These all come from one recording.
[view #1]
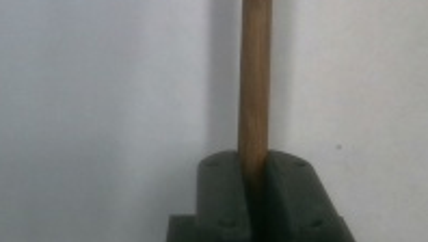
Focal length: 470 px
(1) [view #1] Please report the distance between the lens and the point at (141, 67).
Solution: 11.3 centimeters.
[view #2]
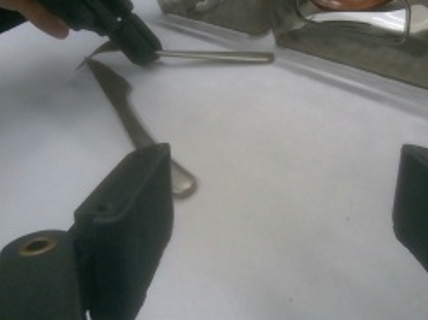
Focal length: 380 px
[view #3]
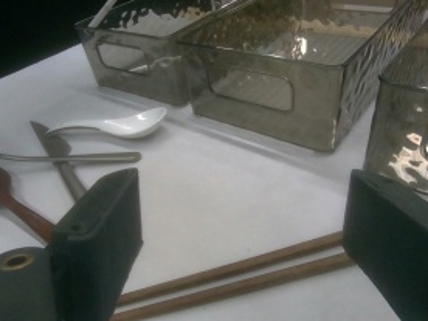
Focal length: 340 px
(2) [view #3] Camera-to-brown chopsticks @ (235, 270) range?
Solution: 20.1 centimeters.
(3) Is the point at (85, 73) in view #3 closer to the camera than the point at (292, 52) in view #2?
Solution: No.
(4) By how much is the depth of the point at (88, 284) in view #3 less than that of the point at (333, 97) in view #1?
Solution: 4.8 centimeters.
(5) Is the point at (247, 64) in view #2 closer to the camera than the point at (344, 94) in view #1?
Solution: No.
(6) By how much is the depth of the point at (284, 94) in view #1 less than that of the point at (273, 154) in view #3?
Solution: 17.0 centimeters.
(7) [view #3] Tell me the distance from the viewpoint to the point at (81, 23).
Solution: 39.8 centimeters.
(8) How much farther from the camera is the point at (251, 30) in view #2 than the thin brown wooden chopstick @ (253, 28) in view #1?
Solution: 21.6 centimeters.
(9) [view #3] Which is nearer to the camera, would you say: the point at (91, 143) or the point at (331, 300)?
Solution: The point at (331, 300).
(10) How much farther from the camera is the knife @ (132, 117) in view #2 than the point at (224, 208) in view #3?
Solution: 4.7 centimeters.
